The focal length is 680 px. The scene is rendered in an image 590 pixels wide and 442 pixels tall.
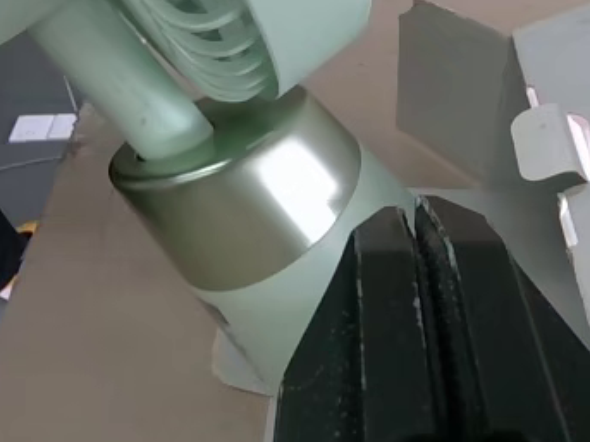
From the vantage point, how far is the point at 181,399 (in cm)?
24.3

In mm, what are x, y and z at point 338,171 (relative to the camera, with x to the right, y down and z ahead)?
(12, -14, 189)

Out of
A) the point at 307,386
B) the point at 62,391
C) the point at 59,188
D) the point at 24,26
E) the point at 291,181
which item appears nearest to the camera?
the point at 307,386

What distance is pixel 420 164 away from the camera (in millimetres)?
312

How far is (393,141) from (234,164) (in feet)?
0.54

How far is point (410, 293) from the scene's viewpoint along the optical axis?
72 mm

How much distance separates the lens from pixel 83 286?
0.919 ft

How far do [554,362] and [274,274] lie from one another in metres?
0.13

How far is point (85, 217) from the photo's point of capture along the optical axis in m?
0.31

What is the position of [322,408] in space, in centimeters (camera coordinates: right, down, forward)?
(0.3, 1.7, 6.5)

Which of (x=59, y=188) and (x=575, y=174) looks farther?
(x=59, y=188)

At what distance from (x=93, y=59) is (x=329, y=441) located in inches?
5.05

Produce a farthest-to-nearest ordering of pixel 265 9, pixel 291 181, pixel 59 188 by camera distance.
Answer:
pixel 59 188, pixel 291 181, pixel 265 9

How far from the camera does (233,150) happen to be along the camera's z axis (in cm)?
17.6

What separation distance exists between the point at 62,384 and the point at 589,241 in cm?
18.3

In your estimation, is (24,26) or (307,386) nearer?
(307,386)

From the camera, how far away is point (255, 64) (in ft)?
0.47

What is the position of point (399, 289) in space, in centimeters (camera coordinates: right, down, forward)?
(1.1, 0.7, 7.2)

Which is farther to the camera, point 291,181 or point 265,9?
point 291,181

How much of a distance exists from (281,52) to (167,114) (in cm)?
5.5

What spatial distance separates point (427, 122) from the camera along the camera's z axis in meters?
0.32

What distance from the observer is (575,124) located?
0.20 meters
